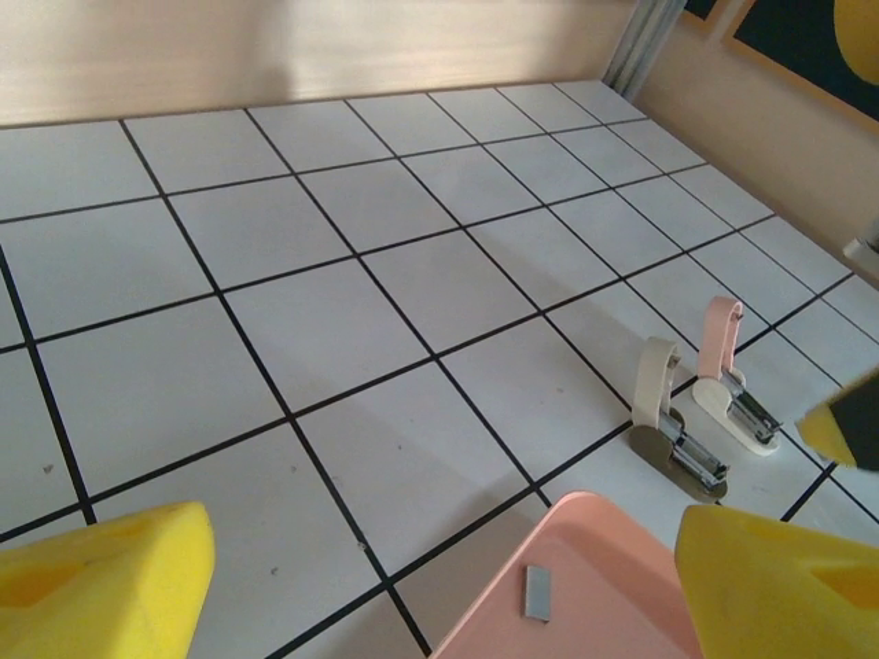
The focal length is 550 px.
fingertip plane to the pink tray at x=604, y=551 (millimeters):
129
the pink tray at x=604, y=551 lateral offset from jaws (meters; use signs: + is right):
0.08
